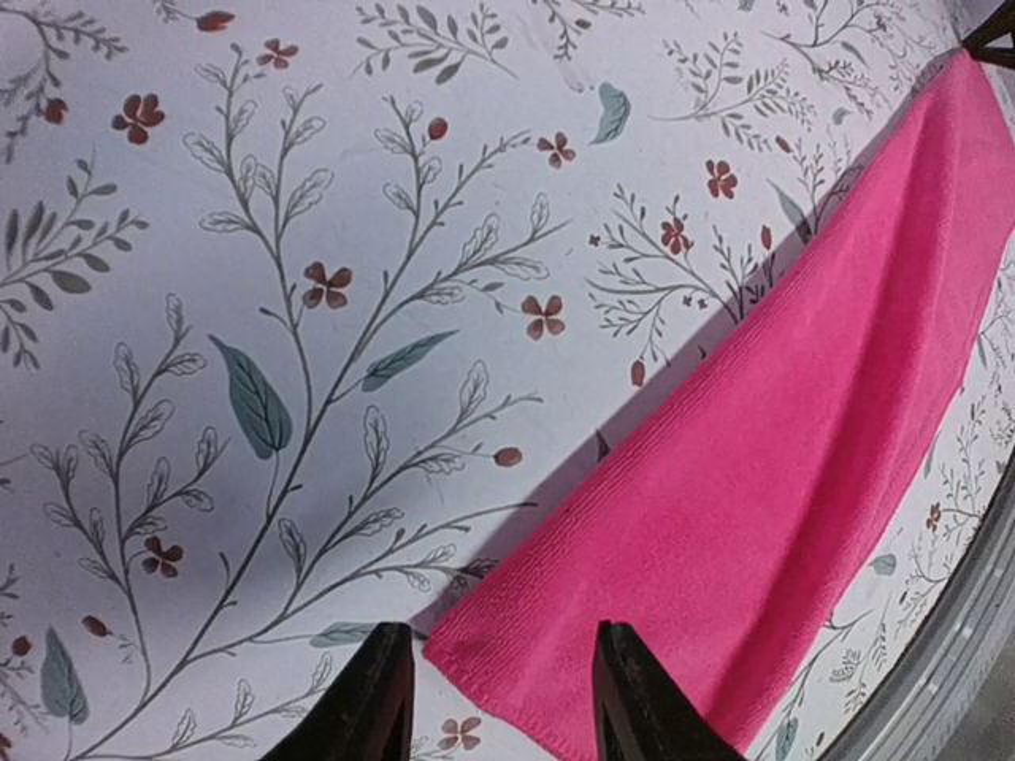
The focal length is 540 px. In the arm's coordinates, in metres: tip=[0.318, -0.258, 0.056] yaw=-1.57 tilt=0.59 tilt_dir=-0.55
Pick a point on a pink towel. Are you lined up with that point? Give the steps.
Pink towel: at (720, 535)
Spot straight below the gripper: (441, 568)
Error right in the picture ~ 0.093 m
Error up in the picture ~ 0.000 m
Picture right, in the arm's axes = (cos(yaw), sin(yaw)) = (cos(-1.57), sin(-1.57)) = (0.001, -1.000)
Picture up, in the arm's axes = (-sin(yaw), cos(yaw)) = (1.000, 0.001)
Move = error right * picture right + error up * picture up = 0.093 * (0.001, -1.000) + 0.000 * (1.000, 0.001) = (0.000, -0.093) m
New position = tip + move = (0.318, -0.258) + (0.000, -0.093) = (0.318, -0.351) m
Distance to move = sqrt(0.000**2 + (-0.093)**2) = 0.093 m
Lined up (within 0.02 m)? 0.093 >= 0.02, so no
